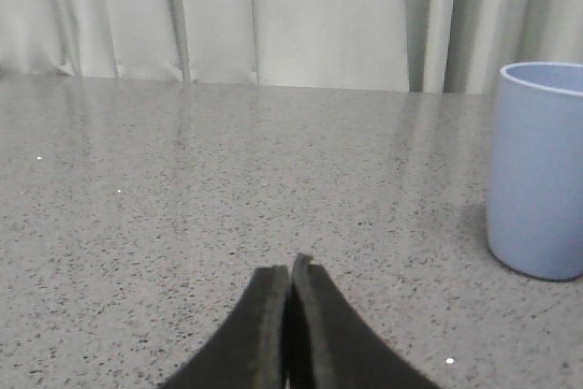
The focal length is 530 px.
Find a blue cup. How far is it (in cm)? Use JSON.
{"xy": [560, 156], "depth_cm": 25.4}
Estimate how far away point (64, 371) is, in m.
0.217
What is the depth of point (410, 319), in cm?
25.5
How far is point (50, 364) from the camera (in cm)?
22.0
